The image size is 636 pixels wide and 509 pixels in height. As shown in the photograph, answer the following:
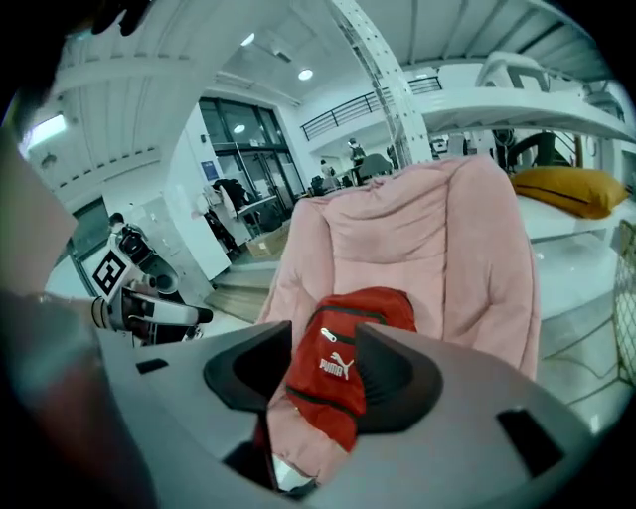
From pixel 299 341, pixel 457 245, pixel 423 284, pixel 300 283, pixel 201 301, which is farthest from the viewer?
pixel 201 301

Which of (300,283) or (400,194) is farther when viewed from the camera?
(300,283)

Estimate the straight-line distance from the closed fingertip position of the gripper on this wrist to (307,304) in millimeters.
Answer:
370

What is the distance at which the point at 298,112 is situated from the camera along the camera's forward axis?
4.499m

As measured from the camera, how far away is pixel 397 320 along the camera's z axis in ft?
0.923

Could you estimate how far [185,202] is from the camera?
6.482ft

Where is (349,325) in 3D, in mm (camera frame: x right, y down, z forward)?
(69, 180, 337)

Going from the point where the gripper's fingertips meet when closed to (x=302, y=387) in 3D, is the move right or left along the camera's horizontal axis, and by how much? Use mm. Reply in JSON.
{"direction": "left", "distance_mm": 34}

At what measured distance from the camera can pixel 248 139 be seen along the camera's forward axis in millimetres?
3680

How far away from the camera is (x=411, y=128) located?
261 mm

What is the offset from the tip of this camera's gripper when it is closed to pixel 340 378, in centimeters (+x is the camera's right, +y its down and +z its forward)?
(4.8, 21.4, 15.1)

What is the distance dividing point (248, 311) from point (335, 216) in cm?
139.7

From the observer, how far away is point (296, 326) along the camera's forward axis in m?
0.404

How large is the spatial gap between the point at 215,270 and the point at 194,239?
0.619 m

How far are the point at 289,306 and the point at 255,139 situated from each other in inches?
214.23

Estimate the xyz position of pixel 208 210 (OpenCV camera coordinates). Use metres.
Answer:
(-2.078, -0.752, 2.337)

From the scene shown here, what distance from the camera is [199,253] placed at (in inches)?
78.68

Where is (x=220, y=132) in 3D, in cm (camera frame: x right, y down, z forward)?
(-269.6, -316.9, 293.5)

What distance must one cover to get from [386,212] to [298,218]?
0.301 m

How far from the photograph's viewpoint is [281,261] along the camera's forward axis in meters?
0.495

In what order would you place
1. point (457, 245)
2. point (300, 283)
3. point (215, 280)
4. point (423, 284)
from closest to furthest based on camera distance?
point (457, 245) < point (423, 284) < point (300, 283) < point (215, 280)

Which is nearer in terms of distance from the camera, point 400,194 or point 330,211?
point 400,194

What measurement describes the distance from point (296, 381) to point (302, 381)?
0.016 meters

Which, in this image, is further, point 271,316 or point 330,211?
point 330,211

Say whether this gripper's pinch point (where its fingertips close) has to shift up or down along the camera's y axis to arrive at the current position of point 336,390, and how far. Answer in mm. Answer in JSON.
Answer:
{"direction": "down", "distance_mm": 231}

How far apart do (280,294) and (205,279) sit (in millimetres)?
2374

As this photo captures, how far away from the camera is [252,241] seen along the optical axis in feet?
6.800
